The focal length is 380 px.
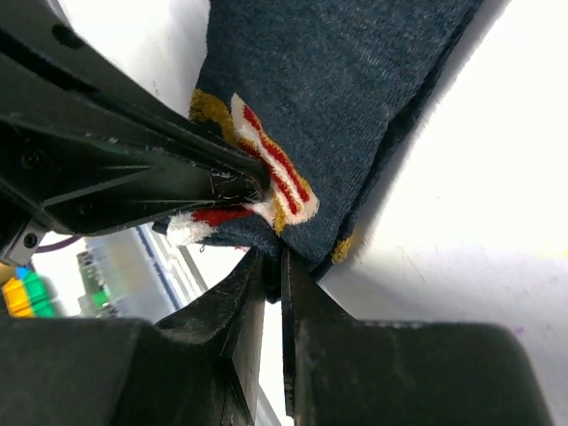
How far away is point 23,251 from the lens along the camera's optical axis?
14.6cm

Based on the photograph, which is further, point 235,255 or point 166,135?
point 235,255

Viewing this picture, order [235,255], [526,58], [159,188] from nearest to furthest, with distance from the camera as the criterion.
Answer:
[526,58] → [159,188] → [235,255]

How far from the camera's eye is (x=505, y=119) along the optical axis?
0.07 meters

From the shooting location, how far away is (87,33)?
293mm

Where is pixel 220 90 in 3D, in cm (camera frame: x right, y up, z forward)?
(-2.3, 4.4, 13.6)

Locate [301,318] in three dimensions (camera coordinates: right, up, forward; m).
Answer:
(0.004, -0.021, 0.078)

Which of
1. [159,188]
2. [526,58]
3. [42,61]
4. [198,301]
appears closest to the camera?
[526,58]

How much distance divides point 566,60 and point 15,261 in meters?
0.17

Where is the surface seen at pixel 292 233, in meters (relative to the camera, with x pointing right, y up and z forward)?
(0.003, -0.007, 0.133)

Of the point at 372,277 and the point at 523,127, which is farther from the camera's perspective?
the point at 372,277

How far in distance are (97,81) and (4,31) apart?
2.6 centimetres

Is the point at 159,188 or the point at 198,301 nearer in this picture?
the point at 198,301

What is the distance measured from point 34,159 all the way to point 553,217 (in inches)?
6.07

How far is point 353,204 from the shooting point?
11.1 centimetres

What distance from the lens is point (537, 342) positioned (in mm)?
85

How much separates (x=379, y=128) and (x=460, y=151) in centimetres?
2.1

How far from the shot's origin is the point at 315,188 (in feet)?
0.39

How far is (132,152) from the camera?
0.12 meters

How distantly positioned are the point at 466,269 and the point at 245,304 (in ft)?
0.18

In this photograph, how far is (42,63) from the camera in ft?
0.37

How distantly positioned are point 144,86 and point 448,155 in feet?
0.66

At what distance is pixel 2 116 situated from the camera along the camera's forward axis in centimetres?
10.4
